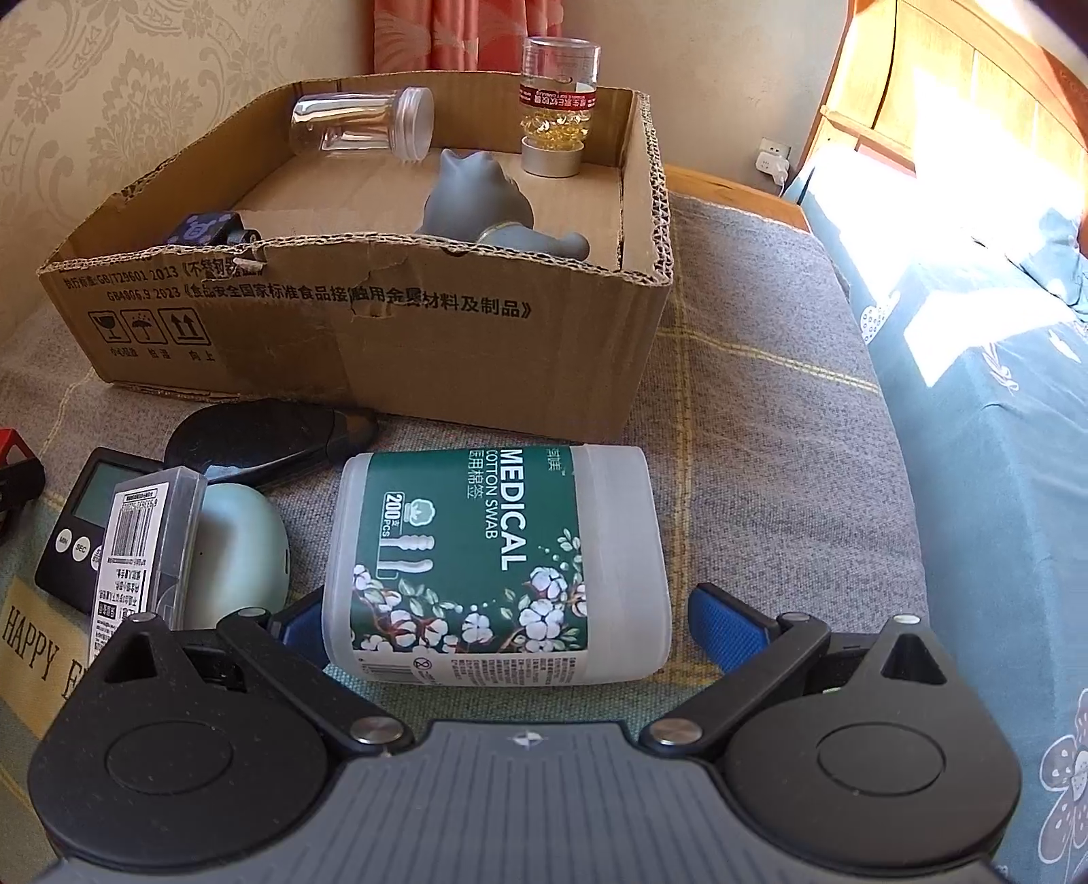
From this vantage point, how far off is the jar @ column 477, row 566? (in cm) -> 11.6 cm, roughly.
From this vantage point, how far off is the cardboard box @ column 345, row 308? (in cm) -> 13.9 cm, roughly.
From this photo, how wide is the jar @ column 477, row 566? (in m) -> Close to 0.081 m.
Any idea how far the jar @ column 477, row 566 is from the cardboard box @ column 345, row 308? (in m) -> approx 0.085 m
